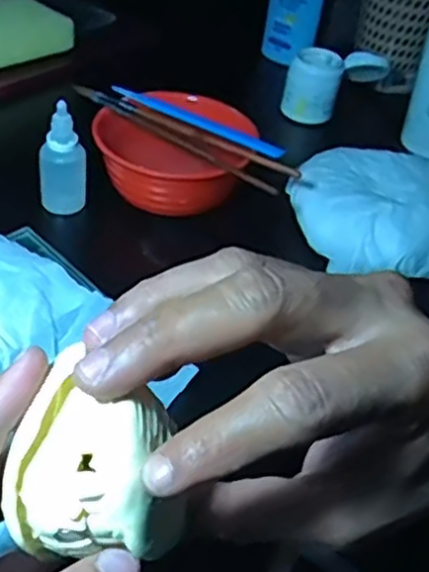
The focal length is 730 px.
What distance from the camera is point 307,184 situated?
0.50 m

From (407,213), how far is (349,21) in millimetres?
302

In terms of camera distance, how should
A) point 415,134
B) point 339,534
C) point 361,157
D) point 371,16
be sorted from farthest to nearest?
point 371,16
point 415,134
point 361,157
point 339,534

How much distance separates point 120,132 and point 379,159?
18.4 centimetres

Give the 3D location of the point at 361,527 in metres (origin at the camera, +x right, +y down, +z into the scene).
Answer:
(0.047, 0.078, 0.238)

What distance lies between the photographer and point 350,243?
1.536 feet

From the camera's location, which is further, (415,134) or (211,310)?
(415,134)

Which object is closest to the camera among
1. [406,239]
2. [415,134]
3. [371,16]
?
[406,239]

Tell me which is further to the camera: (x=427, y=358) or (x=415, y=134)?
(x=415, y=134)

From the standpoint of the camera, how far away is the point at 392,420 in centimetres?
21.1

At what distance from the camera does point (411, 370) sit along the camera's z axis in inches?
8.09

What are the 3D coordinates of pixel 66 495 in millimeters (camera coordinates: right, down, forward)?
(-42, 60, 205)

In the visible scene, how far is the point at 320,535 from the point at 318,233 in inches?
10.84

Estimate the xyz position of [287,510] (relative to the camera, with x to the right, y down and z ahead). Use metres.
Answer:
(0.023, 0.073, 0.237)

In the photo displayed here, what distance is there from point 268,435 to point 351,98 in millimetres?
572

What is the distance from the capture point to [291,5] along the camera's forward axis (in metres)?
0.68

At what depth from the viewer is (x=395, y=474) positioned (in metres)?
0.23

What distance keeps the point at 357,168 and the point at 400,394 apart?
0.34 m

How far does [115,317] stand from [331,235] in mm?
286

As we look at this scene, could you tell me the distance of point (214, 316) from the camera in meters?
0.20

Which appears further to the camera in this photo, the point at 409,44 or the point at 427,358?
the point at 409,44

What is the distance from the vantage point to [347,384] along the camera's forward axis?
0.643 feet

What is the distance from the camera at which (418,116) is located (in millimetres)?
594
